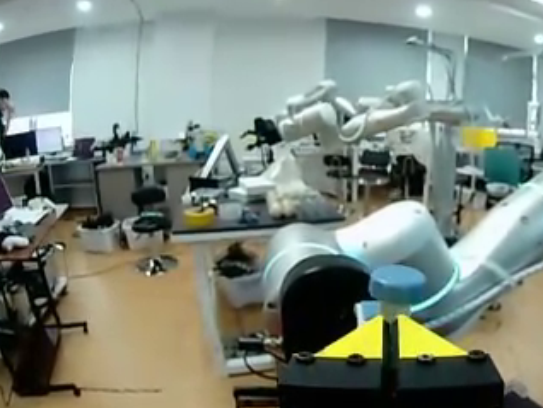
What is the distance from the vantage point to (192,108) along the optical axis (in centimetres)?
458.8

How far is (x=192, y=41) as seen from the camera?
438.2 centimetres

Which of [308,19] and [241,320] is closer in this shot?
[241,320]

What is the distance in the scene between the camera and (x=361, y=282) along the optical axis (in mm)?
228

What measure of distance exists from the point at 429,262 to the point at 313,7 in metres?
4.523

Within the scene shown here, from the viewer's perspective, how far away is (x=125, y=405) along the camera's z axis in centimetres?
139.5

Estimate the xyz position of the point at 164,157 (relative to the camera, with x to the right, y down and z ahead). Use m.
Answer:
(-1.145, -0.455, 3.693)

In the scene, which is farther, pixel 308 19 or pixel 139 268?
pixel 308 19

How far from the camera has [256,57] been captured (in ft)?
15.185

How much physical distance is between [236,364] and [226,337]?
29.0 centimetres

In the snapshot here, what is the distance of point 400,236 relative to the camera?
1.157 feet

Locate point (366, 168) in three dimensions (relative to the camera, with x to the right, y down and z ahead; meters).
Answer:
(0.989, -0.376, 3.696)

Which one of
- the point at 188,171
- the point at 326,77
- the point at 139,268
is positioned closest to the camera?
the point at 139,268

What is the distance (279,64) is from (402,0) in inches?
72.42

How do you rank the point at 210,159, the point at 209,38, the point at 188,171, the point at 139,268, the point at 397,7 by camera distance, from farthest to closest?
the point at 209,38 → the point at 397,7 → the point at 188,171 → the point at 139,268 → the point at 210,159

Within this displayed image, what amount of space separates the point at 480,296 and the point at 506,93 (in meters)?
6.437

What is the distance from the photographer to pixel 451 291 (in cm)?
35.2

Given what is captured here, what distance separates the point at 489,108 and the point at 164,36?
5233mm

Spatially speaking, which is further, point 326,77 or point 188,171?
point 326,77

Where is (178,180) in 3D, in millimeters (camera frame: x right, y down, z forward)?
(-924, -217, 3477)

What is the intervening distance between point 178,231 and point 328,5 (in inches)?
149.93

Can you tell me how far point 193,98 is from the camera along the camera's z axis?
14.981 feet

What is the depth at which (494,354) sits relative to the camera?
1476mm
